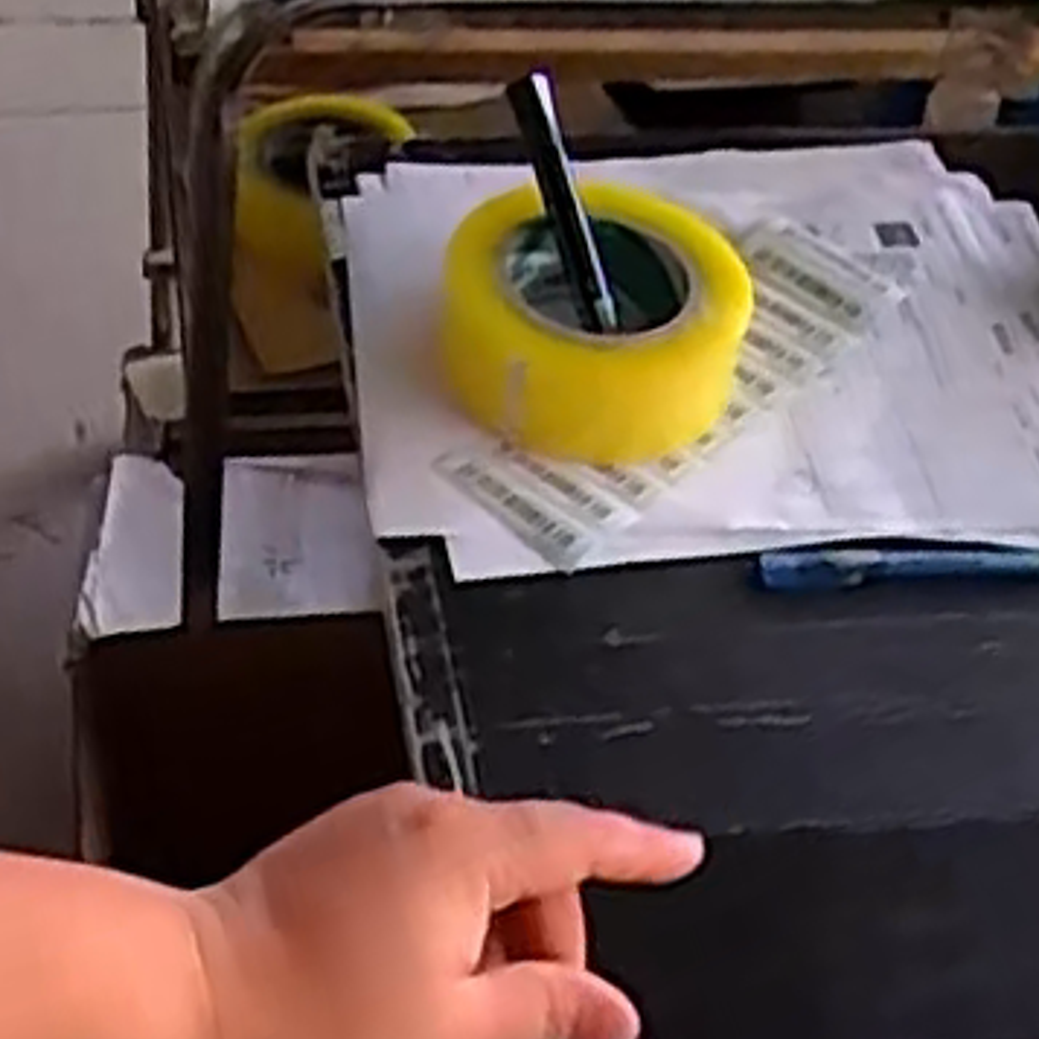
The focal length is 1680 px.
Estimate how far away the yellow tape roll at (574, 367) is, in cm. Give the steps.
Edges: (439, 313), (754, 313)
True size: about 13.0 cm
Size in the image = 754 - 439 = 315 px
Distance from the camera = focal length * true size / size in the image = 1680 * 13.0 / 315 = 69.3 cm
